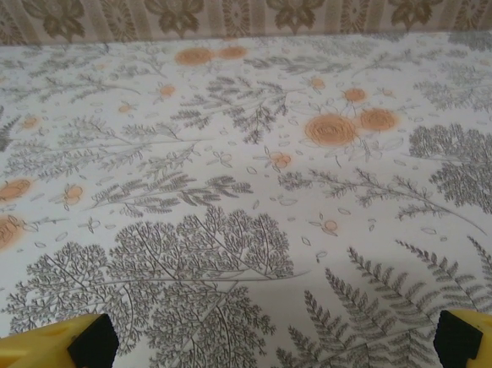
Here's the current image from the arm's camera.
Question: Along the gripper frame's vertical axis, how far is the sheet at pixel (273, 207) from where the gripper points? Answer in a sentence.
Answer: The up/down move of the end effector in its own frame that lines it up with the sheet at pixel (273, 207) is 2.2 centimeters down.

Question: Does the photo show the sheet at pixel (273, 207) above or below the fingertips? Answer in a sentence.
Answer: In the photo, the sheet at pixel (273, 207) is above the fingertips.

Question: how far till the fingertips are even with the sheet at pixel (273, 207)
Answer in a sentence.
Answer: In the pointing direction, the distance still to close between the jaws and the sheet at pixel (273, 207) is 12.3 centimeters.

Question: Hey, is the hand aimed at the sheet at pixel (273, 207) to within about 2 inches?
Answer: Yes

